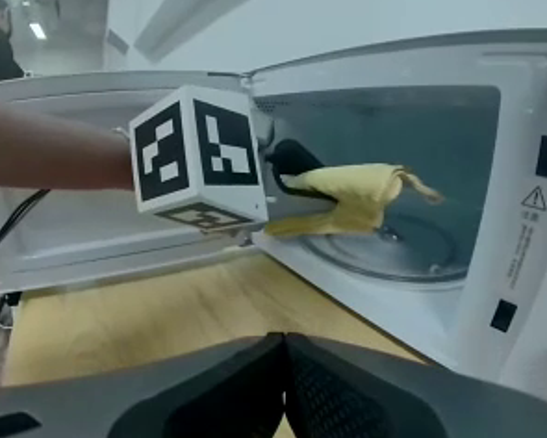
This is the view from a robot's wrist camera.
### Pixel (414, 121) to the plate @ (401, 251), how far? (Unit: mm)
About 245 mm.

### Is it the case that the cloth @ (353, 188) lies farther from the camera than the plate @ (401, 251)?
no

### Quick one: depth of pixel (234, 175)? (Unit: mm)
Pixel (234, 175) sits about 169 mm away.

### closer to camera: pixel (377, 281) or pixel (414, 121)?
That would be pixel (377, 281).

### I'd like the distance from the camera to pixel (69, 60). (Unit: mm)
Its depth is about 2731 mm.

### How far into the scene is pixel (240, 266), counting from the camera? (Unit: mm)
About 378 mm.

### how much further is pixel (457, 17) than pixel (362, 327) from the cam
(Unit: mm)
About 76 mm further away.

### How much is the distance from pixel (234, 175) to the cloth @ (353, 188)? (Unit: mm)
roughly 124 mm

